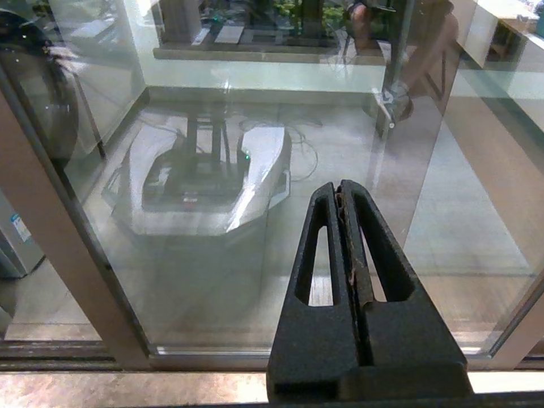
the camera and the floor track at [228, 363] more than 40 cm apart? Write 1 for yes and 0 for no.
=> 1
So how far is the floor track at [228, 363] from the spot at pixel [8, 388]? Use a full sentence.
=> In the real scene, the floor track at [228, 363] and the spot at pixel [8, 388] are separated by 55 cm, point to point.
What's the as-the-crow-flies distance from the spot at pixel [65, 382] to the spot at pixel [38, 341]? Use a full sentence.
=> Between the spot at pixel [65, 382] and the spot at pixel [38, 341], the distance is 16 cm.
Work out how far the spot at pixel [26, 370] is from the camera's viewpoint. Use a full sentence.
=> The spot at pixel [26, 370] lies at roughly 104 cm from the camera.
Can you estimate how far the spot at pixel [95, 372] is from the spot at pixel [208, 377]? Use a full sentence.
=> The spot at pixel [208, 377] and the spot at pixel [95, 372] sit about 30 cm from each other.
